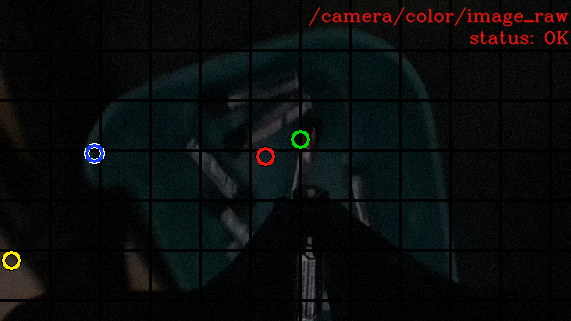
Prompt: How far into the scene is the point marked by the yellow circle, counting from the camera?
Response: Roughly 18.4 cm

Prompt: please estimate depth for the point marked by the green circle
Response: Roughly 16.3 cm

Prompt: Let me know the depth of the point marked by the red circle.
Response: Roughly 16.6 cm

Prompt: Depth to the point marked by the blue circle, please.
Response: Roughly 11.8 cm

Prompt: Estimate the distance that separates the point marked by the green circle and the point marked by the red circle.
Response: Roughly 1.8 cm

